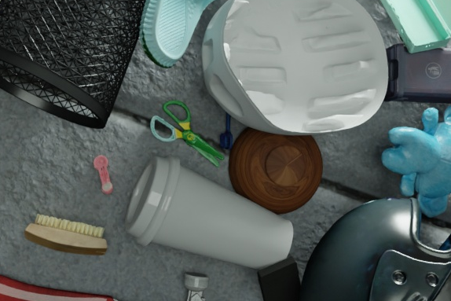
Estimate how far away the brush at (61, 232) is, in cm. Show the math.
Edges: (25, 228), (107, 245)
Physical span across the view ≈ 11.9 cm
Span in pixels = √((107 - 25)² + (245 - 228)²) = 84 px
Focal length ≈ 720 px
Distance = focal length · physical span / span in pixels = 720 · 11.9 / 84 = 102.0 cm
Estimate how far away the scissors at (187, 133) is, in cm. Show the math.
Edges: (149, 122), (224, 156)
Physical span across the view ≈ 12.3 cm
Span in pixels = √((224 - 149)² + (156 - 122)²) = 82 px
Distance = focal length · physical span / span in pixels = 720 · 12.3 / 82 = 108.0 cm
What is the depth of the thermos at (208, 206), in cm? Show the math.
Edges: (131, 196), (293, 230)
Physical span across the view ≈ 23.7 cm
Span in pixels = √((293 - 131)² + (230 - 196)²) = 166 px
Distance = focal length · physical span / span in pixels = 720 · 23.7 / 166 = 102.8 cm
